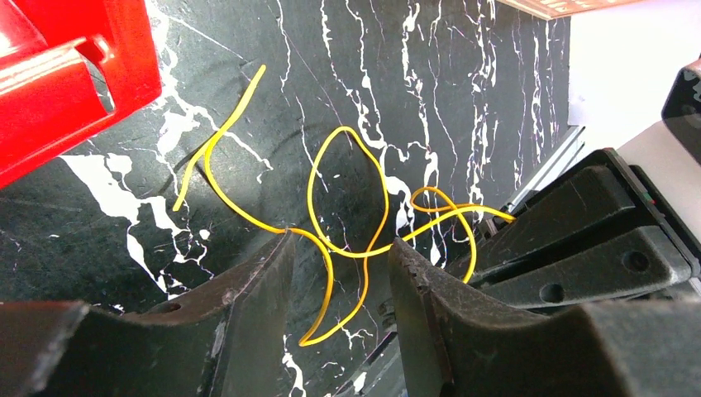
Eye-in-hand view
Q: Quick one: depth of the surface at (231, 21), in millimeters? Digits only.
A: 147
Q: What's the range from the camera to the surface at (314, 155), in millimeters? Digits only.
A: 189
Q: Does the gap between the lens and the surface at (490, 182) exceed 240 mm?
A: yes
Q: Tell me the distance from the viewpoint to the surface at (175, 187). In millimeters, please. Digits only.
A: 142
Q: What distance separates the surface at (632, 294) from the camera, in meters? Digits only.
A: 0.137
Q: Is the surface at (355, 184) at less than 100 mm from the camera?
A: no
